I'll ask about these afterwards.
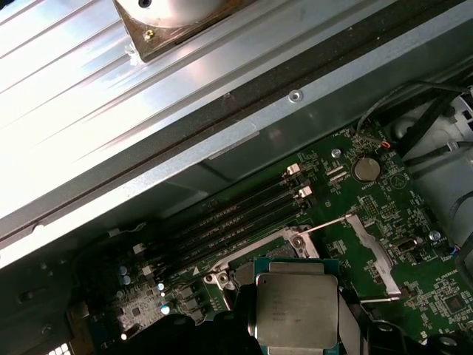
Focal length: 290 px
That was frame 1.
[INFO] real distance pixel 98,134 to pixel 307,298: 0.261 m
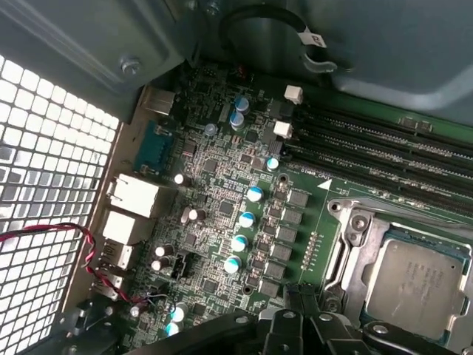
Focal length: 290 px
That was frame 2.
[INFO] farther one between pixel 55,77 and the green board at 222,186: the green board at 222,186
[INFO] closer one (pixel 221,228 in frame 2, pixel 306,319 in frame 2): pixel 306,319 in frame 2
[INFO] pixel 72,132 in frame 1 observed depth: 0.309 m
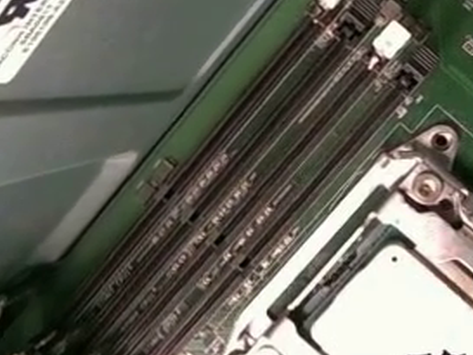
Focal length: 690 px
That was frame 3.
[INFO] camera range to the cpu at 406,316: 0.191 m
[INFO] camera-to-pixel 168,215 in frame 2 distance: 0.173 m
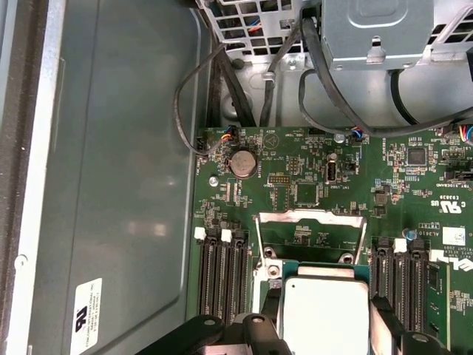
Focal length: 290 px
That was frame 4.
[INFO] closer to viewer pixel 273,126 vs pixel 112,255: pixel 112,255
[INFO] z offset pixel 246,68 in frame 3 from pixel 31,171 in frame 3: 0.049 m
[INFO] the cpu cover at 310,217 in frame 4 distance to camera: 0.209 m
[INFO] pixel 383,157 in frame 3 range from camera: 0.189 m
